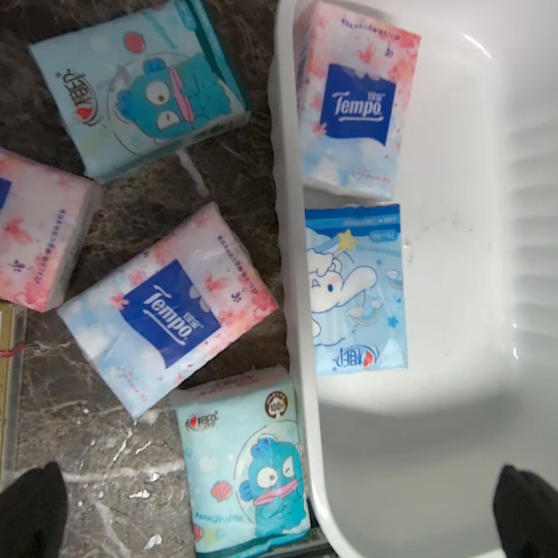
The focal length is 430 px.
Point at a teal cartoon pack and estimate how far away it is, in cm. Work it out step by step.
Position in the image: (146, 86)
Endpoints: (61, 116), (223, 48)
Span in the image = sqrt((223 - 61)^2 + (116 - 48)^2) = 176 px
Real span ≈ 6.9 cm
Depth = focal length * real span / span in the image = 430 * 6.9 / 176 = 16.9 cm
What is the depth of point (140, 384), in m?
0.17
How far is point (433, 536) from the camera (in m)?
0.18
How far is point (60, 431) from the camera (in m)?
0.19
